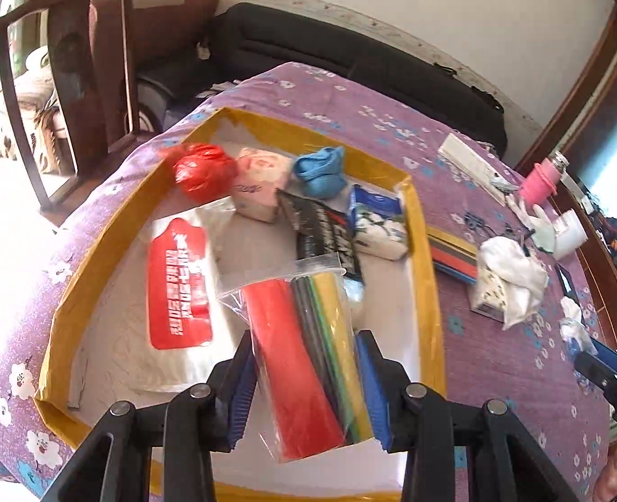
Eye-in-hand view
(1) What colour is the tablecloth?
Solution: The tablecloth is purple with a flower pattern.
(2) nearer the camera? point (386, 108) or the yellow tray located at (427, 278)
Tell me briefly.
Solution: The yellow tray located at (427, 278) is closer to the camera.
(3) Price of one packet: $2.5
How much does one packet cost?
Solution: One packet costs $2.5.
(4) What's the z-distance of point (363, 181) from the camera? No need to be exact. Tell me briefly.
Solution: Maybe 32 centimetres.
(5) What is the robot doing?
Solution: It seems to be moving a clear packet of coloured strips into or out of a shallow box.
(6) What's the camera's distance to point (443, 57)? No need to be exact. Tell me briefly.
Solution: I'd estimate 125 centimetres.
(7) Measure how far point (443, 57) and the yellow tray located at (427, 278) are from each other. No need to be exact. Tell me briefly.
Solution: It's about 177 centimetres.
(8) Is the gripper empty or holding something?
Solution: The gripper is holding something between its fingers.
